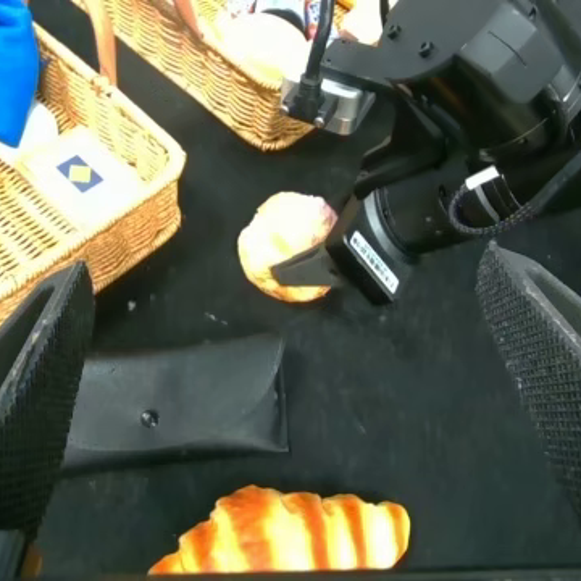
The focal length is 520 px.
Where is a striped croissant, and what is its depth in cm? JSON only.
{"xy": [273, 531], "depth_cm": 25.8}
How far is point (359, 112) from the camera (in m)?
0.252
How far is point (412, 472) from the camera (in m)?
0.323
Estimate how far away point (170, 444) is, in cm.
29.3
